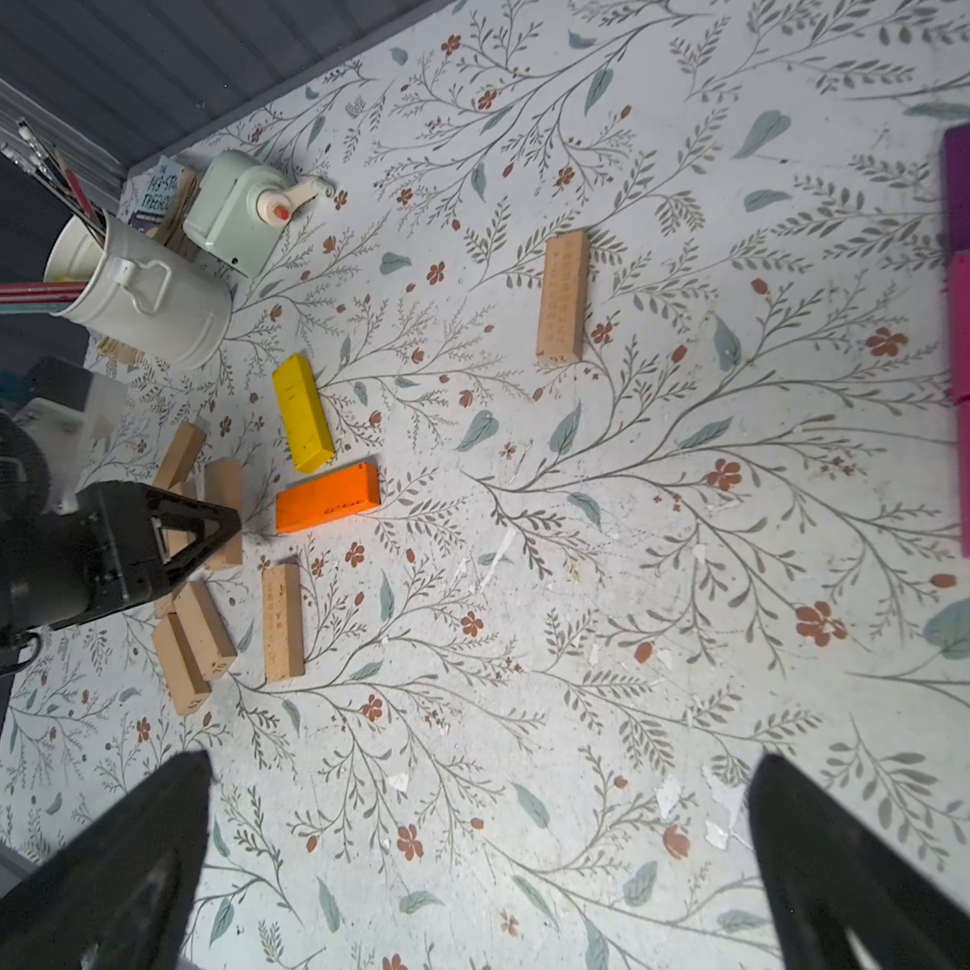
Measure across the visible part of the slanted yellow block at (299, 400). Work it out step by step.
Real size ≈ 9.3 cm
Opposite edges: (289, 358), (316, 468)
Size in the image = √((316 − 289)² + (468 − 358)²) = 113 px
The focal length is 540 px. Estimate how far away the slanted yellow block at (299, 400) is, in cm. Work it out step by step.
Depth = focal length × real size / size in the image = 540 × 9.3 / 113 = 44.4 cm
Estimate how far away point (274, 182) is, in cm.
46.4
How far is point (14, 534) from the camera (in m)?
0.27
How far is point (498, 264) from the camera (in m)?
0.38
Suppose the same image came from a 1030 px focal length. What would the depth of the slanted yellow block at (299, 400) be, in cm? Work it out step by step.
Depth = focal length × real size / size in the image = 1030 × 9.3 / 113 = 84.8 cm
